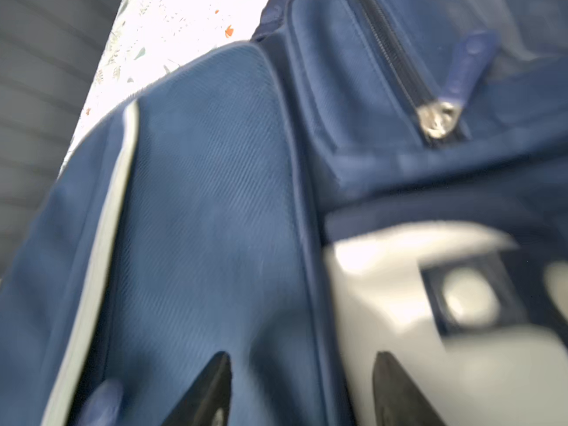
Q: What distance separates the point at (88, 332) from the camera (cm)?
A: 13.6 cm.
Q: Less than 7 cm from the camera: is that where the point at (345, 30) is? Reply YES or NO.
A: NO
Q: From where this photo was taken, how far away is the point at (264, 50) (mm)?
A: Its depth is about 141 mm.
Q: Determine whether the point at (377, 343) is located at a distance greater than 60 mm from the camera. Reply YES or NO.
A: YES
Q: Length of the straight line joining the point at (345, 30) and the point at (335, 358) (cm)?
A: Around 12.2 cm, point to point.
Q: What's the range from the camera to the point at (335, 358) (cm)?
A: 9.5 cm.
